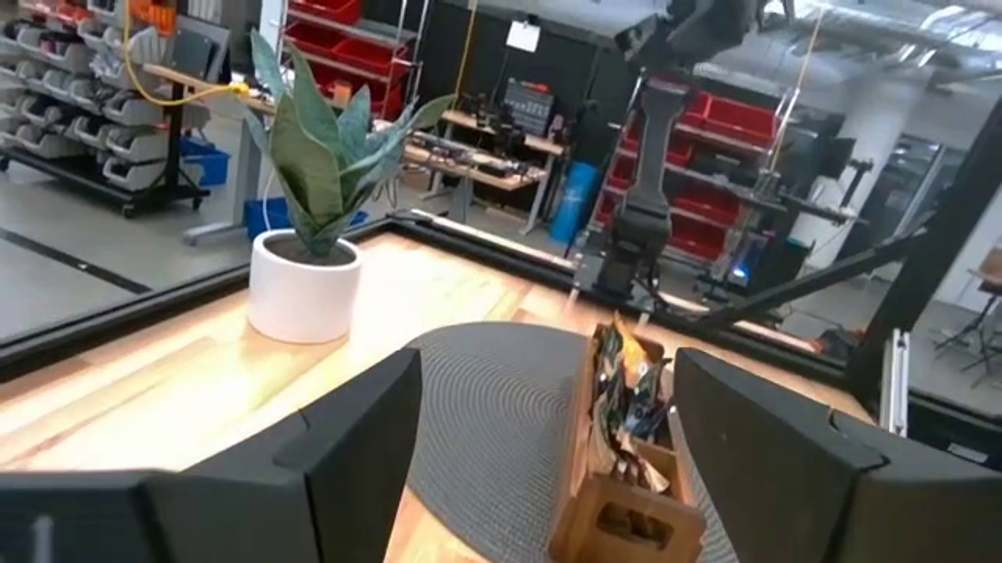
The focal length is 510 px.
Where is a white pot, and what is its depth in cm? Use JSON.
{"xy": [304, 294], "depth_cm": 43.0}
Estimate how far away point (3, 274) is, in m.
1.87
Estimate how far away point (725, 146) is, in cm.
411.9
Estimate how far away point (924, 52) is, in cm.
391.6
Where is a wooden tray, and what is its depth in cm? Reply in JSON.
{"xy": [583, 538], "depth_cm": 28.8}
